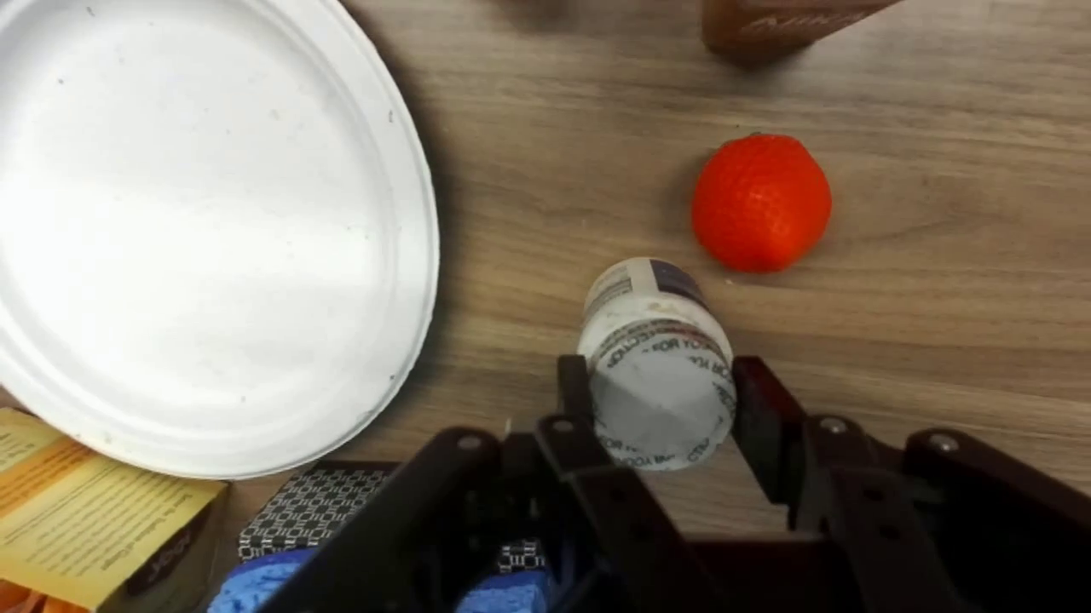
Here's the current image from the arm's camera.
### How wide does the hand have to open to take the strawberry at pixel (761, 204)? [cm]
4.3

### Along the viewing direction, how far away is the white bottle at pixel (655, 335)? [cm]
16.0

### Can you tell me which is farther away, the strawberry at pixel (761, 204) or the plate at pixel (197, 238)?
plate

